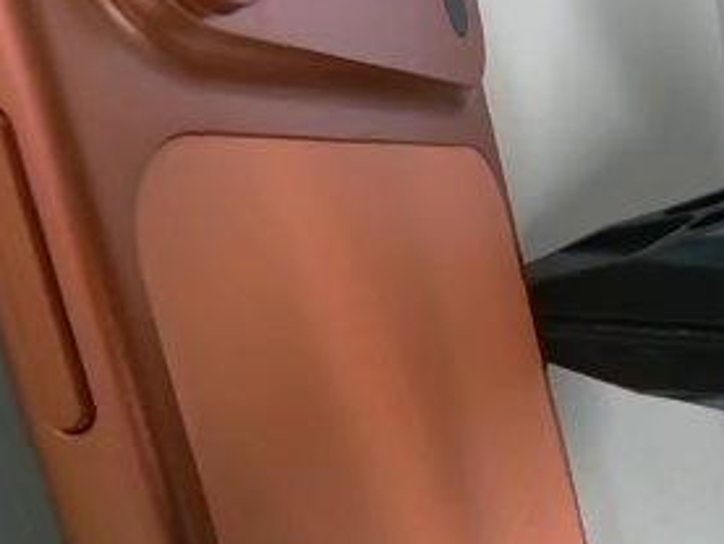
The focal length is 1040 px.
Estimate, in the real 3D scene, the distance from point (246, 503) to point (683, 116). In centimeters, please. About 13.6cm, straight-line.
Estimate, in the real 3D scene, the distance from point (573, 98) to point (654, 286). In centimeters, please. About 4.6cm, straight-line.
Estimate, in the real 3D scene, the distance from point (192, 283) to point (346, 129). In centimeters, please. About 2.8cm, straight-line.
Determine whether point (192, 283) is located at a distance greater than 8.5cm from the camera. No.
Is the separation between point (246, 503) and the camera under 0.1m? Yes.
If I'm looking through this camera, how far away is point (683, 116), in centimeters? 17.8cm or so.
